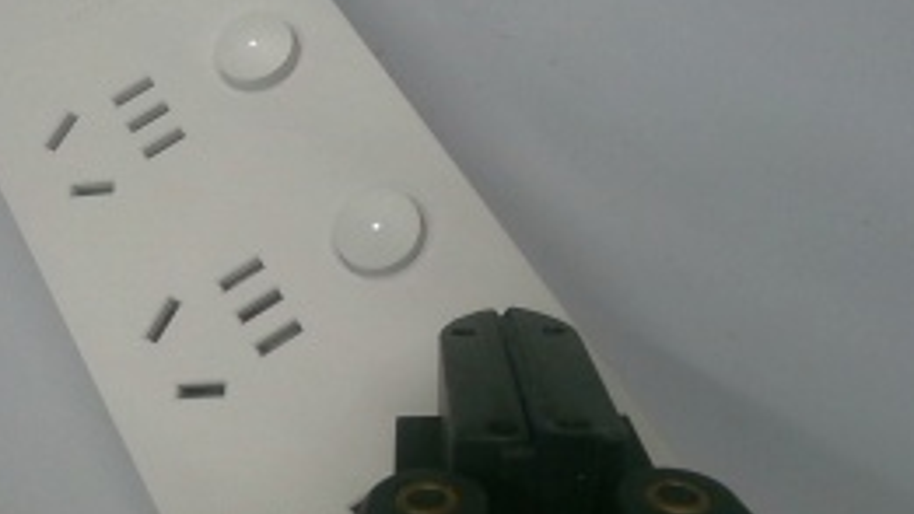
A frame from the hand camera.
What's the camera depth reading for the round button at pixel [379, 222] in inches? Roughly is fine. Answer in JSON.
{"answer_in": 5}
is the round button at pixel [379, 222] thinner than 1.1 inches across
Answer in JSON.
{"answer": true}
